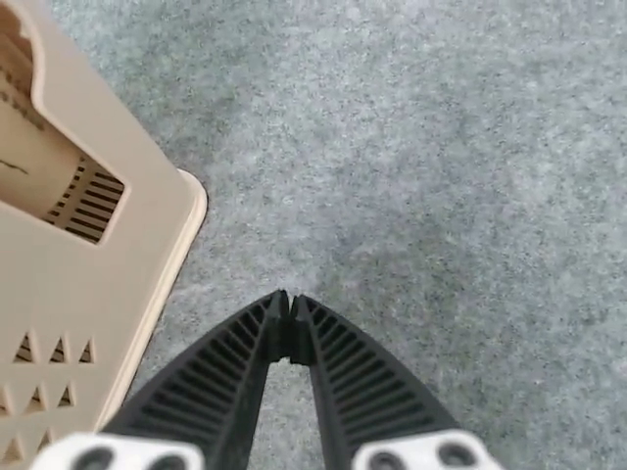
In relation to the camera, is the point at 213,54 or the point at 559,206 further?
the point at 213,54

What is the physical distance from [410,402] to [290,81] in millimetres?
178

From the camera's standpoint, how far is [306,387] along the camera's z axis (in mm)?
177

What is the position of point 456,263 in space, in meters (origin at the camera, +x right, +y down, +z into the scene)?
(0.056, 0.012, 0.187)

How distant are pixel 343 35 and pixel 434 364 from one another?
166mm

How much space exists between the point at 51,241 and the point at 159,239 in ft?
0.19

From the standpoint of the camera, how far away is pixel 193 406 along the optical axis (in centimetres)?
8.5

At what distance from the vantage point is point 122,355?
18.0cm

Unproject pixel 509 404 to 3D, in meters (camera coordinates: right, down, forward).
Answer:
(0.071, 0.064, 0.169)

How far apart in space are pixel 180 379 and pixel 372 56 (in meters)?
0.18

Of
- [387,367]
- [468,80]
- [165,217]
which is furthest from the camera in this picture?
[468,80]

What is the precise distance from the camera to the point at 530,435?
165 mm

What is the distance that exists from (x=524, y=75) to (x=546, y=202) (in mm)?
64

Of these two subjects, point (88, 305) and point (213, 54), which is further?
point (213, 54)

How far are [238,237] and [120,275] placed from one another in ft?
0.18

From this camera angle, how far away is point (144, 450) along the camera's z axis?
0.07 meters

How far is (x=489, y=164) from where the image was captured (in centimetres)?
19.8

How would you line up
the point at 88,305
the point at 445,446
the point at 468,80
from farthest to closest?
the point at 468,80, the point at 88,305, the point at 445,446

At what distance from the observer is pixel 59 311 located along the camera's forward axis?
0.13m

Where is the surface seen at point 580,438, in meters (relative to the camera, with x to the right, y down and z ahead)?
(0.094, 0.075, 0.163)

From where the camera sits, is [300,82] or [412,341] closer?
[412,341]

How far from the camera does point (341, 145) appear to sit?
0.21m

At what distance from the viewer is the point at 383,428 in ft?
0.27
